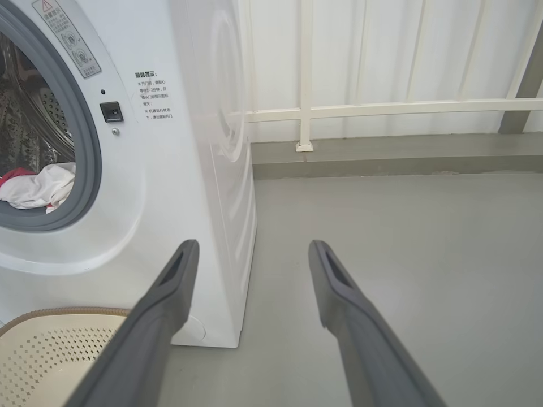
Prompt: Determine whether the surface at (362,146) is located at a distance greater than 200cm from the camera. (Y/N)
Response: N

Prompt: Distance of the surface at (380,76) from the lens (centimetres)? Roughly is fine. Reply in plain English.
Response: Maybe 96cm.

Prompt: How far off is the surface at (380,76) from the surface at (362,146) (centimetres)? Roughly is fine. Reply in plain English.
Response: Looks like 24cm.

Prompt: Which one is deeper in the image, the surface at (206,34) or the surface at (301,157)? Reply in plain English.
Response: The surface at (301,157) is the farther one.

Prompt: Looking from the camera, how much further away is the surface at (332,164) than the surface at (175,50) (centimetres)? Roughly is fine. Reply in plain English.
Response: 75cm more distance.

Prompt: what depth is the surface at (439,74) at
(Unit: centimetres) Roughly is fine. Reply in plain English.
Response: About 97cm.

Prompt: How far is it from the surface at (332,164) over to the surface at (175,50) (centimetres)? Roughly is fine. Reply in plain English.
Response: Around 81cm.

